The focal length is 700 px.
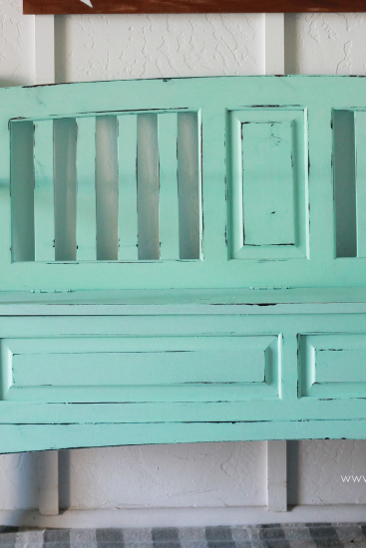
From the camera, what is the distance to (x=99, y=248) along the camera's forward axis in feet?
6.24

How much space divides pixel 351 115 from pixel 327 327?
0.65 m

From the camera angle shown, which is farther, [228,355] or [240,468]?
[240,468]

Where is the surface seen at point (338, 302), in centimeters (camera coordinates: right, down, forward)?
(35, 6, 160)

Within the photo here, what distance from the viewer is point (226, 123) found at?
1.78 meters

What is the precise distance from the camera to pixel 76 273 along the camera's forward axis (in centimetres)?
177

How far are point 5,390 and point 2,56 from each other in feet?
2.98

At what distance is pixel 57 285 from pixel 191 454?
2.09ft

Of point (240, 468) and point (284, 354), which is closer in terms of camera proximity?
point (284, 354)

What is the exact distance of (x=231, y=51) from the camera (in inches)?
74.4

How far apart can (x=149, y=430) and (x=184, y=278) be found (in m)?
0.40

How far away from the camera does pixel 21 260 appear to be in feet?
6.22

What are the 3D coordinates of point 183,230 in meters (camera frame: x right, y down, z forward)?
(0.00, -0.12, 1.92)

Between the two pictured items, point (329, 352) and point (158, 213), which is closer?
point (329, 352)

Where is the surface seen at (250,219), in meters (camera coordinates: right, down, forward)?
(0.17, -0.14, 1.79)

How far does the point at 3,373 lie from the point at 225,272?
1.97 feet

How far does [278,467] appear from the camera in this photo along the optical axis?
1.99 m

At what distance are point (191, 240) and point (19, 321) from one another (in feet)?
1.83

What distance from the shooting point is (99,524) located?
77.8 inches

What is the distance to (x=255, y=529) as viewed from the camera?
1.96 metres

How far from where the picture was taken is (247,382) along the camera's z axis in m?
1.60
